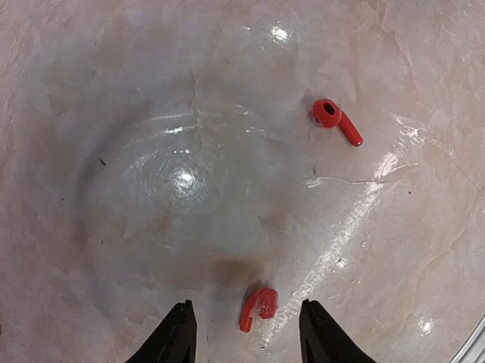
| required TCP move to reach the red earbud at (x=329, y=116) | Right by 4 cm / up by 6 cm / forward by 6 cm. |
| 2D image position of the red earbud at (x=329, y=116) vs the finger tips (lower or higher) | Higher. |
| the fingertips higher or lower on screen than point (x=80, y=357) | Higher. |
